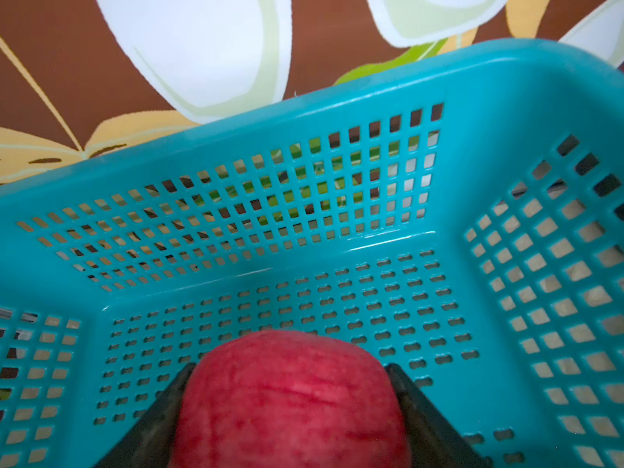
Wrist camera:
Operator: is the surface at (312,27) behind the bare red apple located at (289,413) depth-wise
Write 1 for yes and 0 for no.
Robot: 1
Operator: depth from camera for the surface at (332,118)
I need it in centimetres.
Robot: 13 cm
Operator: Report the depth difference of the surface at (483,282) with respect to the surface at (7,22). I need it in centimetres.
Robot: 7 cm
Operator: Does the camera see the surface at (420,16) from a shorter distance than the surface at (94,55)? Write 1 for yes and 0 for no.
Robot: 0
